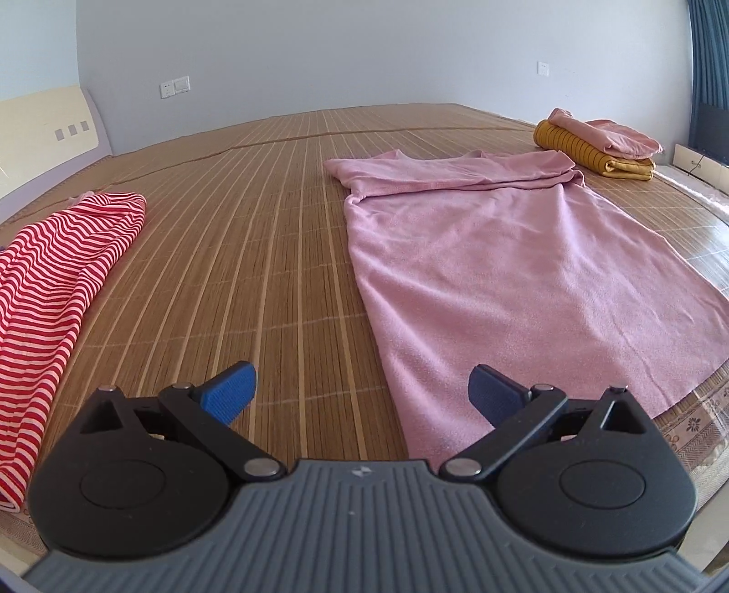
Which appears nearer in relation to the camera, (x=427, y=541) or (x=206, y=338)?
(x=427, y=541)

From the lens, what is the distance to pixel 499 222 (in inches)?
12.89

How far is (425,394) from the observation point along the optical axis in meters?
0.178

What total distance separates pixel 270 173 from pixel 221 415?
522 mm

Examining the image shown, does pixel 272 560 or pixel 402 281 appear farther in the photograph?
pixel 402 281

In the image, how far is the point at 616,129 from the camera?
52.5cm

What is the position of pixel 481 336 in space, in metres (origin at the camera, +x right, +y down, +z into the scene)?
(0.076, 0.032, 0.210)

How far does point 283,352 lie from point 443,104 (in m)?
1.772

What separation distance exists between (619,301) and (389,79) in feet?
5.733

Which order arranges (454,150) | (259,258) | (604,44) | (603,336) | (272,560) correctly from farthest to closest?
(604,44) → (454,150) → (259,258) → (603,336) → (272,560)

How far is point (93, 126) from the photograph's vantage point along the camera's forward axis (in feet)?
4.146

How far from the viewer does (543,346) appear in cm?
19.7

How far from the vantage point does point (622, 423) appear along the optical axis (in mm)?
71

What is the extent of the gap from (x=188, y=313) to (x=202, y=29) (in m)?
1.804

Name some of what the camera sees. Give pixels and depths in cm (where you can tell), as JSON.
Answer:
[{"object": "red striped garment", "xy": [59, 283]}, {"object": "pink garment", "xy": [523, 273], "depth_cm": 25.8}, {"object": "bamboo mat", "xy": [255, 255], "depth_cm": 31.9}]

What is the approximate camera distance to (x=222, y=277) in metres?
0.292

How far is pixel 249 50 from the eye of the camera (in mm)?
1364

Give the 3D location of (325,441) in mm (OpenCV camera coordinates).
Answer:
(-20, 81, 166)
